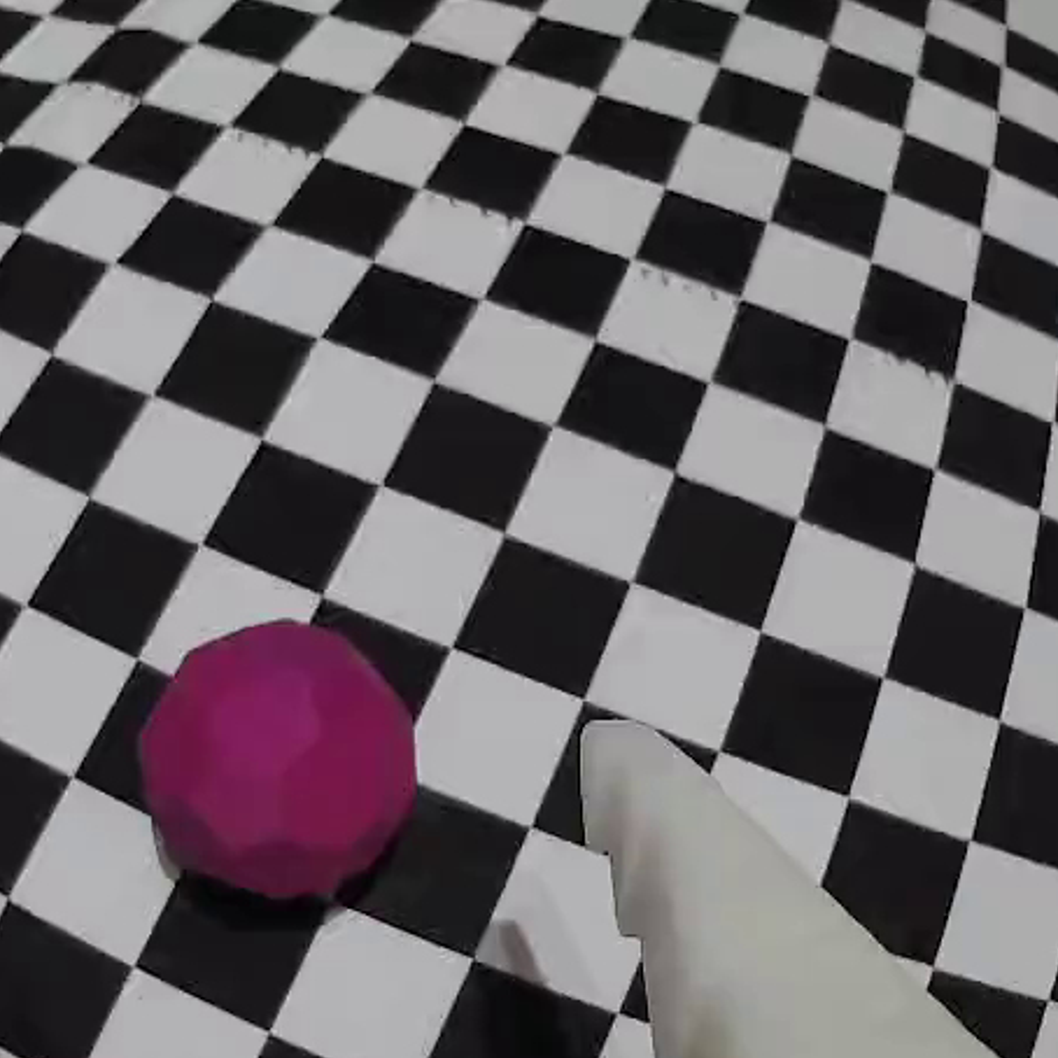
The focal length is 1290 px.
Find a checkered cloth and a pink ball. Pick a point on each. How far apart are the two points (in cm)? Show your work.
Checkered cloth: at (642, 355), depth ≈ 20.4 cm
Pink ball: at (278, 749), depth ≈ 13.8 cm
Difference in the image plane ≈ 7.2 cm
Depth difference = 20.4 − 13.8 = 6.6 cm
Straight-line distance = √(difference in the image plane² + depth difference²) = √(7.2² + 6.6²) = 9.8 cm
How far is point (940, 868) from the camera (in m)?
0.165
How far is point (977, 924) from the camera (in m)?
0.160
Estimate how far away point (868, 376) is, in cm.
20.5
